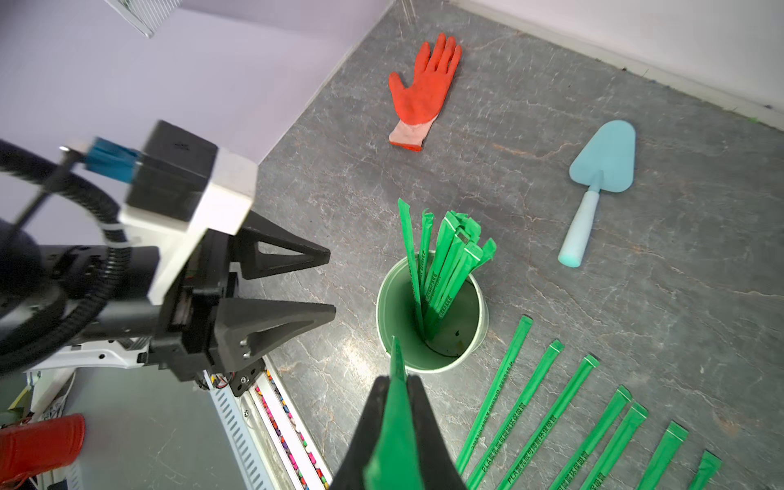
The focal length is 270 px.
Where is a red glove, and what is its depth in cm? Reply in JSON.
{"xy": [417, 101], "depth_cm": 51.4}
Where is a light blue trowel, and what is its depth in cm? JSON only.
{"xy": [602, 165], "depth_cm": 37.7}
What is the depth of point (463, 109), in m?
0.487
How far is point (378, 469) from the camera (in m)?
0.060
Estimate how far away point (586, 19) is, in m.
0.425
